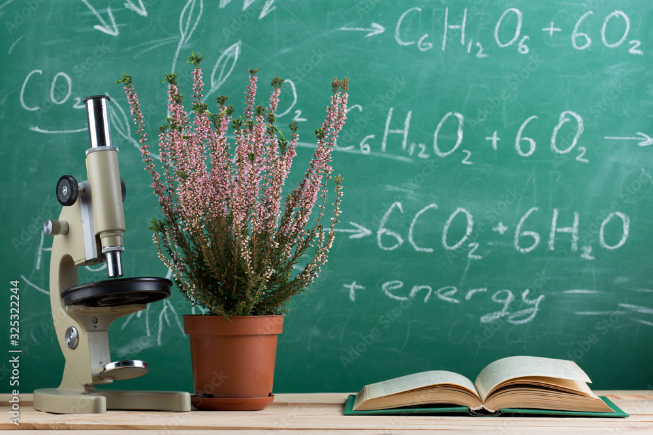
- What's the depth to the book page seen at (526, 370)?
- 76.9cm
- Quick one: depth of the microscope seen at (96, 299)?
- 72.5cm
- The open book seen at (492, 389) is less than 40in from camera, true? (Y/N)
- Y
